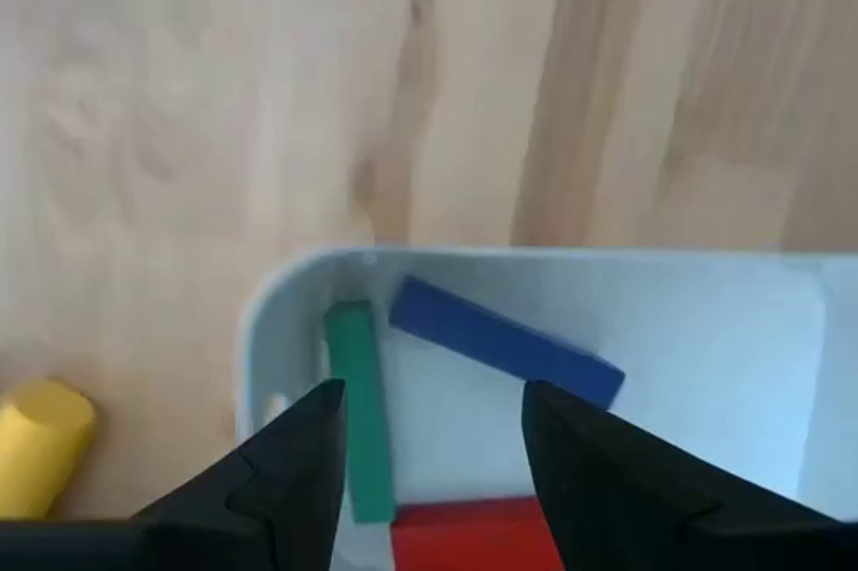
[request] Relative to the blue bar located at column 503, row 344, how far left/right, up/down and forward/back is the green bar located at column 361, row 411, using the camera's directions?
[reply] 2.0 inches to the left / 0.9 inches down / 0.0 inches forward
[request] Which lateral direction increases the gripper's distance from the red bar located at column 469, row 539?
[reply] left
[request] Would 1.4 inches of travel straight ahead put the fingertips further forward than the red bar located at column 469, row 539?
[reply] no
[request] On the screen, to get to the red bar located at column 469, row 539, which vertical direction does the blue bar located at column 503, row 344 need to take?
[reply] down
